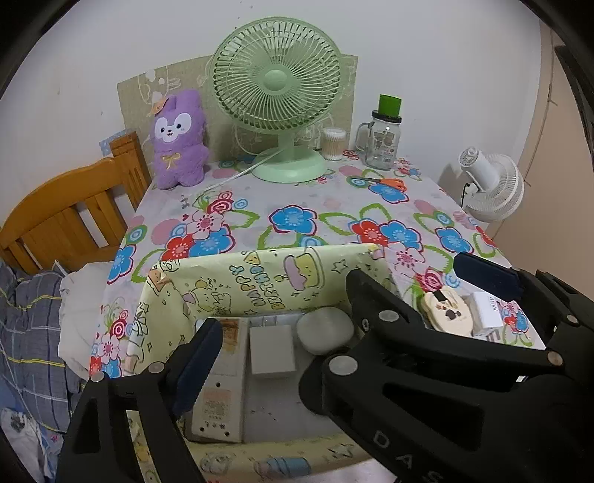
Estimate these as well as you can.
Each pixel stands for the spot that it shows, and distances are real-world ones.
Between pixel [419, 80] and pixel [305, 436], the distance is 820 millimeters.
Along the camera's viewing axis, pixel [250, 400] is 175 millimeters out.
Relative to the camera, pixel [270, 175] sits at a depth of 441 millimeters.
Weighing pixel [277, 262] against pixel [419, 80] for camera distance, the nearer is pixel [277, 262].
